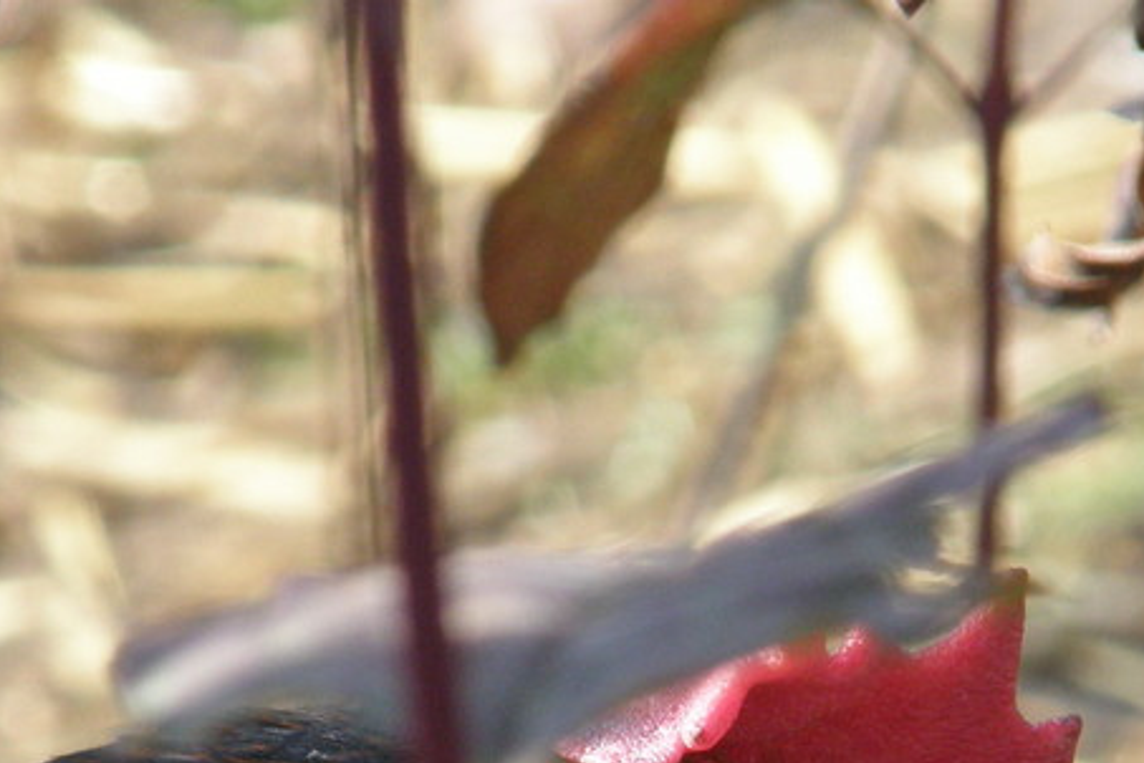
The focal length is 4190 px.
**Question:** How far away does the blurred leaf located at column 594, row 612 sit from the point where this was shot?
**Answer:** I'd estimate 29.4 cm.

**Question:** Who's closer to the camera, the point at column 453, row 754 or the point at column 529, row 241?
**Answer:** Pretty sure it's the point at column 453, row 754.

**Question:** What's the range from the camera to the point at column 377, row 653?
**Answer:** I'd estimate 29.4 cm.

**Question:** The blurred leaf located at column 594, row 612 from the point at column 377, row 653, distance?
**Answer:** About 1.5 cm apart.

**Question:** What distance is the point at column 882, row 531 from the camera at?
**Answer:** Its depth is about 29.1 cm.

